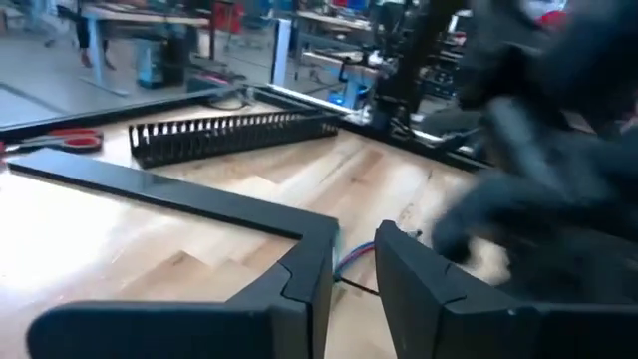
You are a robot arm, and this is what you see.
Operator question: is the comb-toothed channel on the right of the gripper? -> no
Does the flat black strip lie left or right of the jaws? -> left
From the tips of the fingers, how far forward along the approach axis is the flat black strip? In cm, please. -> 25.9 centimeters
